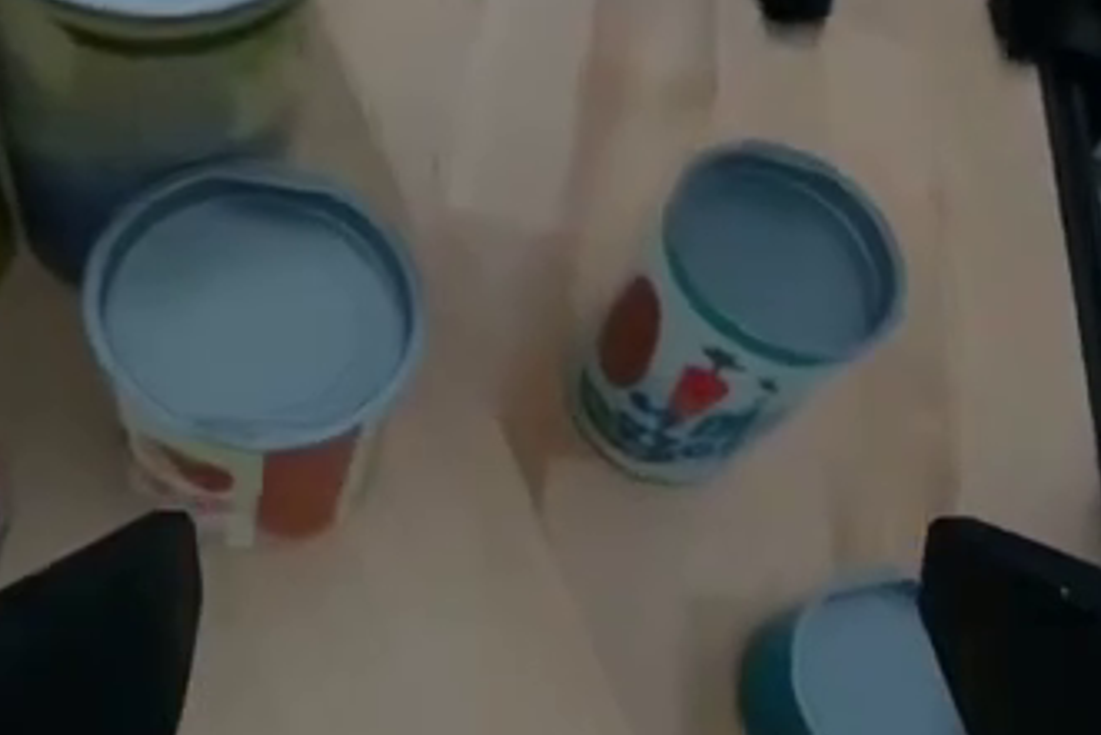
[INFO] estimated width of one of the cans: 6 centimeters
